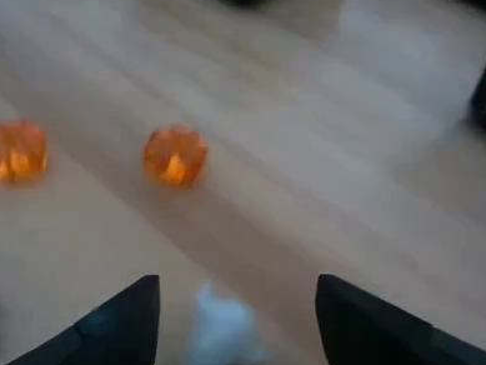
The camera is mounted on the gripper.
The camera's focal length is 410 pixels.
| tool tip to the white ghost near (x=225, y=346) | 0.7 in |
